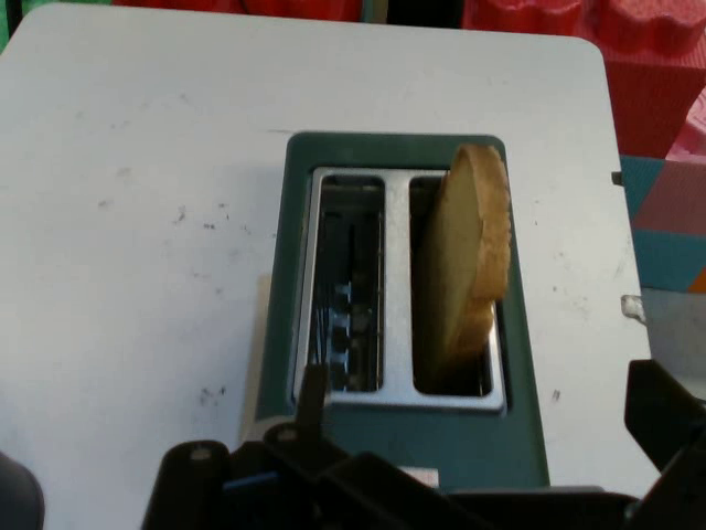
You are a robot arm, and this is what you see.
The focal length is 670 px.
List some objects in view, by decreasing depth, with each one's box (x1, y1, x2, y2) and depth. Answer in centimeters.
- red plastic block: [463, 0, 706, 158], 83.1 cm
- bread slice: [413, 145, 511, 392], 30.4 cm

